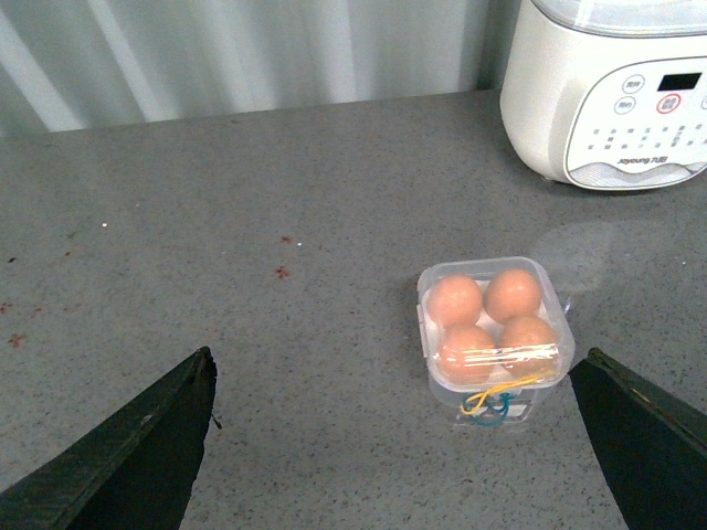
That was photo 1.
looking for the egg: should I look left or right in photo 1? Right.
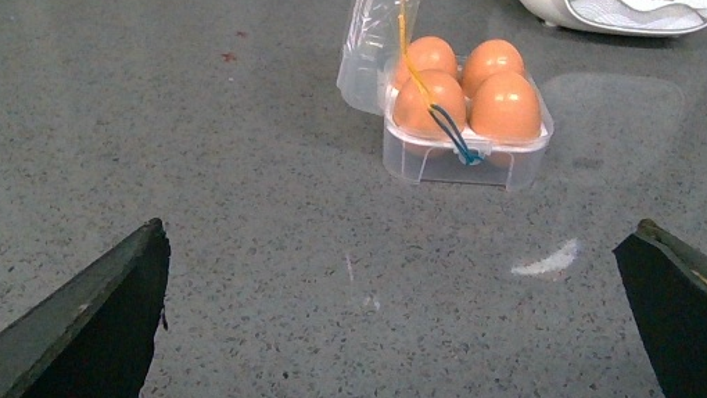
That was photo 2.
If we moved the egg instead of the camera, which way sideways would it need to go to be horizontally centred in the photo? Left.
